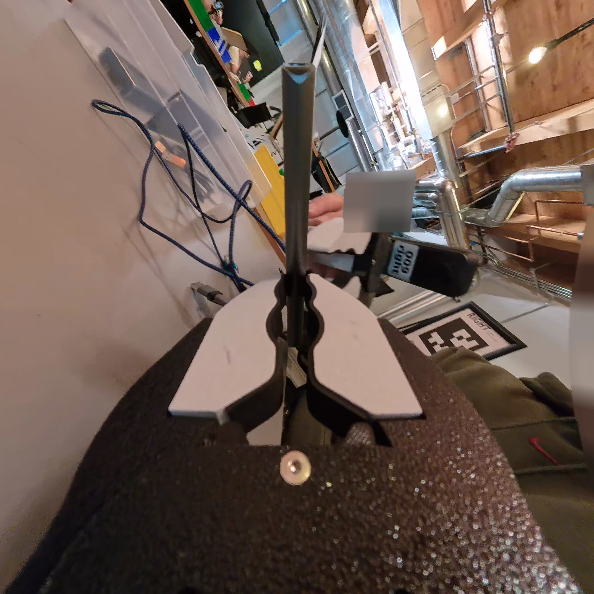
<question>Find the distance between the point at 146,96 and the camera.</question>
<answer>Roughly 32 centimetres.</answer>
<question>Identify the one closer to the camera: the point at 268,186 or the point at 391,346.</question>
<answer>The point at 391,346.</answer>
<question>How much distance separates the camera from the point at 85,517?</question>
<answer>Roughly 5 centimetres.</answer>
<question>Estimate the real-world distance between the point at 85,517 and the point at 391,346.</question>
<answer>Roughly 8 centimetres.</answer>
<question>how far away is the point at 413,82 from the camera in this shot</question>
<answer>Roughly 299 centimetres.</answer>
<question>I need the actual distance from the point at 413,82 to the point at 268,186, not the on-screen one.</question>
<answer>Roughly 369 centimetres.</answer>
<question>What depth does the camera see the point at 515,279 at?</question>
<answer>Roughly 362 centimetres.</answer>
